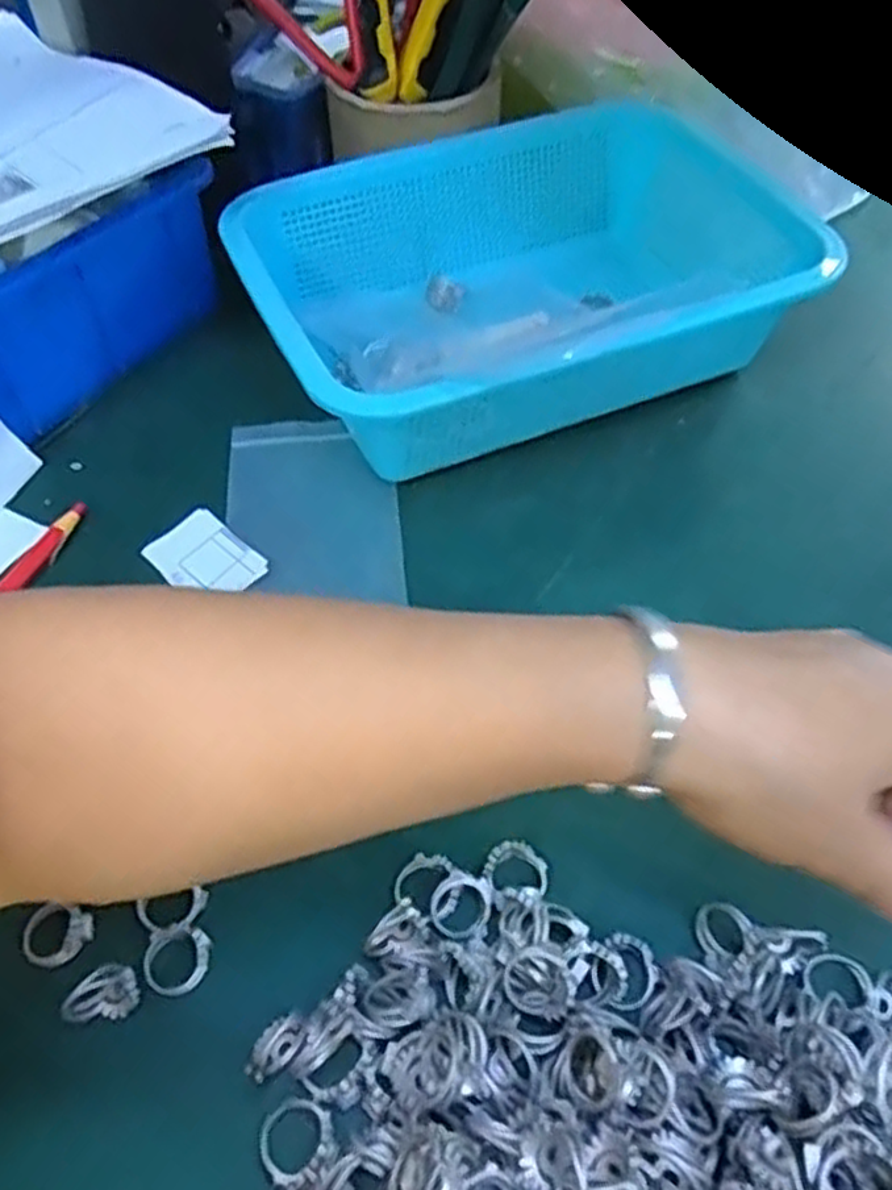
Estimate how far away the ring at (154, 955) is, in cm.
28.6
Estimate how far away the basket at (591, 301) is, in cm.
44.9
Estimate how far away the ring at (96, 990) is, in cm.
27.6
